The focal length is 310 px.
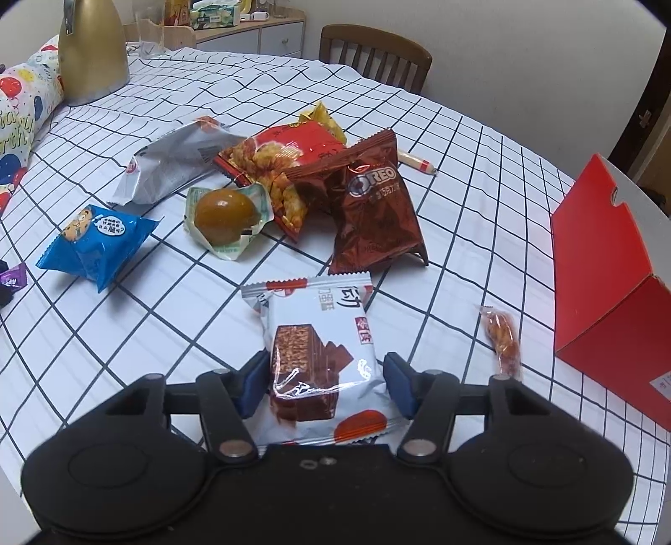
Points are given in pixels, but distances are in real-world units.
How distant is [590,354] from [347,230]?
0.691ft

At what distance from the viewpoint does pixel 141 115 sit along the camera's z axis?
329mm

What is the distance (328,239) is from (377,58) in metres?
1.089

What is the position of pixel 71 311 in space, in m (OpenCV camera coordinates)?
(-0.182, 0.018, 0.164)

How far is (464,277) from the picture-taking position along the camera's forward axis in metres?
0.229

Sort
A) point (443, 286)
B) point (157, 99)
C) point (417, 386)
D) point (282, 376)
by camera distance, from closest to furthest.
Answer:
point (417, 386) → point (282, 376) → point (443, 286) → point (157, 99)

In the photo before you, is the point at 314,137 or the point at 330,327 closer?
the point at 330,327

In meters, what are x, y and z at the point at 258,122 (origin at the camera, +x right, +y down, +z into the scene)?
(-0.084, -0.194, 0.329)

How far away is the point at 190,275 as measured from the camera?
19.7cm

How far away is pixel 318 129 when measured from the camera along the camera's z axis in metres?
0.216

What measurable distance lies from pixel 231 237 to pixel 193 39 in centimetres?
71.9

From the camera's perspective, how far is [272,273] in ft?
0.680

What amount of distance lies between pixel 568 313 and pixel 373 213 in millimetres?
184

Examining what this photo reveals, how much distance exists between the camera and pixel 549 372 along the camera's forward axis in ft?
0.618

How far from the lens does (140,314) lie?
17.4 cm

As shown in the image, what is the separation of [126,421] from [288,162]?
0.184 metres

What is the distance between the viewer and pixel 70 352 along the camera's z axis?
148mm

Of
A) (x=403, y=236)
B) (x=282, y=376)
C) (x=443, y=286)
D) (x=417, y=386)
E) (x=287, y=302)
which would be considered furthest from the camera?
(x=443, y=286)

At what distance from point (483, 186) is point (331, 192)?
0.732ft

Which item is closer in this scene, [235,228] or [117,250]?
[117,250]

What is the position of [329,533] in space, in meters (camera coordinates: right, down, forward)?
(0.000, 0.038, 0.037)

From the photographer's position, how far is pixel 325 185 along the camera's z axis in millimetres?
188

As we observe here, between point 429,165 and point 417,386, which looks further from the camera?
point 429,165
